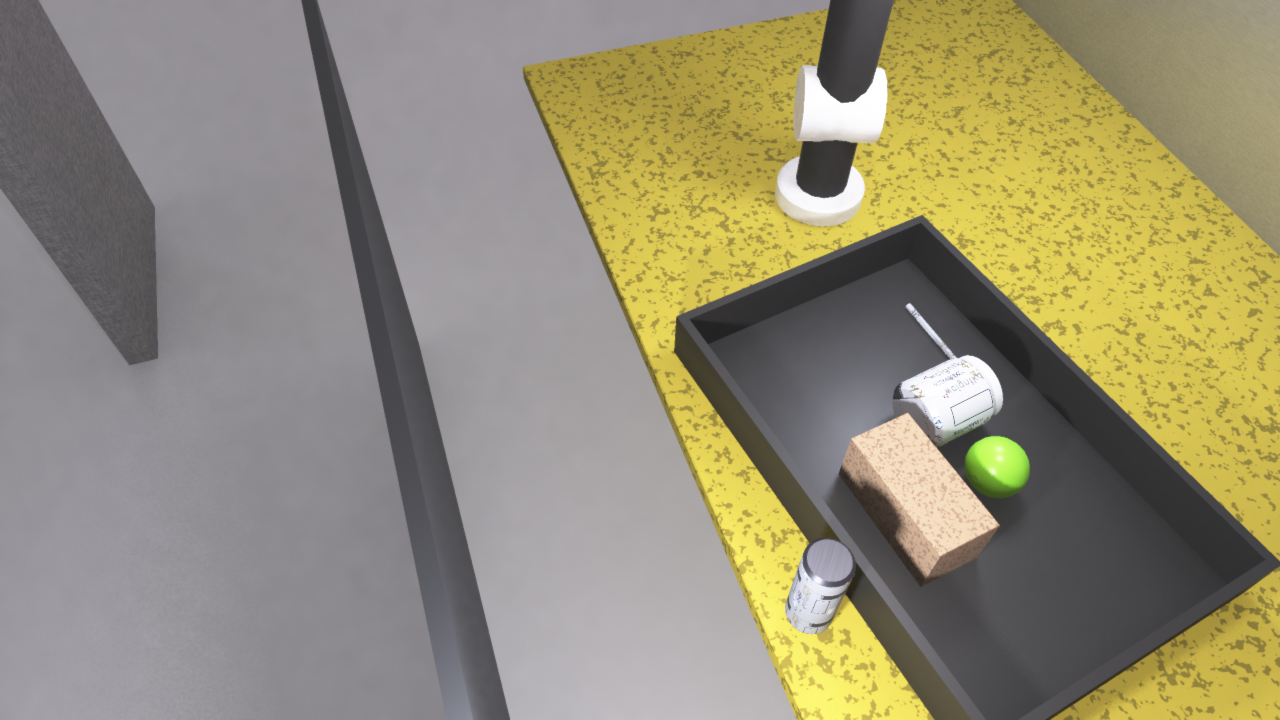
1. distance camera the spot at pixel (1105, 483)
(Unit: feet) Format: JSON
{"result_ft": 3.6}
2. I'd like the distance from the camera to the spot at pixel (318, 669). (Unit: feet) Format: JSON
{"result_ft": 5.4}
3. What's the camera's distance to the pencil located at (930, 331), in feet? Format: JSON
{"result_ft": 4.1}
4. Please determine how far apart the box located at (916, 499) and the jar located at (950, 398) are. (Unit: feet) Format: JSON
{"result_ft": 0.5}
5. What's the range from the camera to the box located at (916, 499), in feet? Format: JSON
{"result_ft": 3.3}
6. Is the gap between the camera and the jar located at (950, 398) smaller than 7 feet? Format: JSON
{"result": true}
